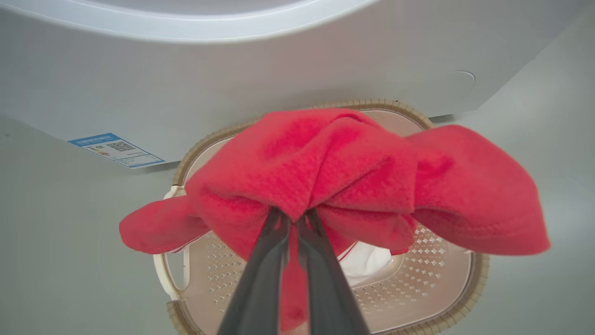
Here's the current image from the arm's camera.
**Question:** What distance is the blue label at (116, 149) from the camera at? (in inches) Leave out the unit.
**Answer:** 12.1

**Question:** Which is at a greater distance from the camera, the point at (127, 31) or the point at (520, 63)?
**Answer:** point at (520, 63)

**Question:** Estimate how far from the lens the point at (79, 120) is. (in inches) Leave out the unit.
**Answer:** 9.4

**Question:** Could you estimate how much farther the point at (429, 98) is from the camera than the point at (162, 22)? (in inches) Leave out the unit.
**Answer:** 5.0

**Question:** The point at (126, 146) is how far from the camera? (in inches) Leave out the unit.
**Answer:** 12.1

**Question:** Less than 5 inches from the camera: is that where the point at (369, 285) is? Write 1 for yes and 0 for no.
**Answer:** 0

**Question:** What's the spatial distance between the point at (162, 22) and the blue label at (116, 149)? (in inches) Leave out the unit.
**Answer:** 8.6

